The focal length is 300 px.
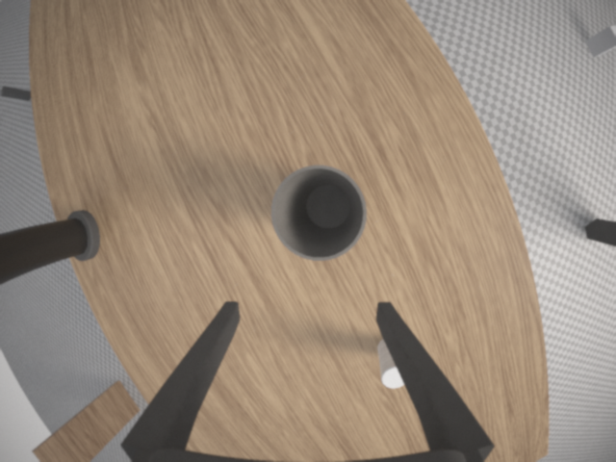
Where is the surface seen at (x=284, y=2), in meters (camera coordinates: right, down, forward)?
(-0.033, -0.316, 0.324)

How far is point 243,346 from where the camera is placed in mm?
403

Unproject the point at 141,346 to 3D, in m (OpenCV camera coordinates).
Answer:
(-0.293, 0.205, 0.439)

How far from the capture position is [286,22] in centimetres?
32.9

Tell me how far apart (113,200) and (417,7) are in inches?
56.16

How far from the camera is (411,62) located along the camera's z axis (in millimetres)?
314

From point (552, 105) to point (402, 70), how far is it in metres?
1.318

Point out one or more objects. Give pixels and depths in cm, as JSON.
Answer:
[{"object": "cup", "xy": [319, 213], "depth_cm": 35.5}, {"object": "cylinder", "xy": [388, 368], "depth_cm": 29.9}]

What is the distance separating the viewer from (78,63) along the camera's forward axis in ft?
1.269

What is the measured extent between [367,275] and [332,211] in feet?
0.299

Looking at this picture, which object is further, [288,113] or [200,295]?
[200,295]

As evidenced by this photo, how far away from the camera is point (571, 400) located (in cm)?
114.8

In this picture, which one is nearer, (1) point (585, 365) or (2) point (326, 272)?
(2) point (326, 272)

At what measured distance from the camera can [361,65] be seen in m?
0.325

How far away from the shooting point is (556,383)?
45.51 inches

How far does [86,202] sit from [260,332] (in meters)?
0.377

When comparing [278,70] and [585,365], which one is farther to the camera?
[585,365]

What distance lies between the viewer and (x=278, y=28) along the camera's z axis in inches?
13.05
